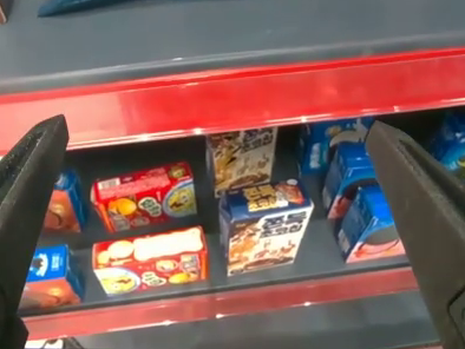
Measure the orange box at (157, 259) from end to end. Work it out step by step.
True size ~ 15.4 cm
Opposite edges: (95, 270), (206, 252)
Size in pixels = sqrt((206 - 95)**2 + (270 - 252)**2) = 112 px
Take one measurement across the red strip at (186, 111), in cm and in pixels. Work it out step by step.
True size ~ 4.0 cm
Opposite edges: (182, 75), (189, 133)
Size in pixels = sqrt((189 - 182)**2 + (133 - 75)**2) = 58 px
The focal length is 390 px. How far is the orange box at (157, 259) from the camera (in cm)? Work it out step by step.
Depth = focal length * true size / size in pixels = 390 * 15.4 / 112 = 53.6 cm
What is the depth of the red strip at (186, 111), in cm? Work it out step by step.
Depth = focal length * true size / size in pixels = 390 * 4.0 / 58 = 26.9 cm
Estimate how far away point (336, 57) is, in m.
0.254
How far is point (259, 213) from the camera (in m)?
0.480
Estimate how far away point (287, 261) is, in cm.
58.5
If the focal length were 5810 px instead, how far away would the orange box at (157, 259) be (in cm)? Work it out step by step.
Depth = focal length * true size / size in pixels = 5810 * 15.4 / 112 = 798.9 cm
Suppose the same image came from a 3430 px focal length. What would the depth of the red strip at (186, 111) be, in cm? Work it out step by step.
Depth = focal length * true size / size in pixels = 3430 * 4.0 / 58 = 236.6 cm
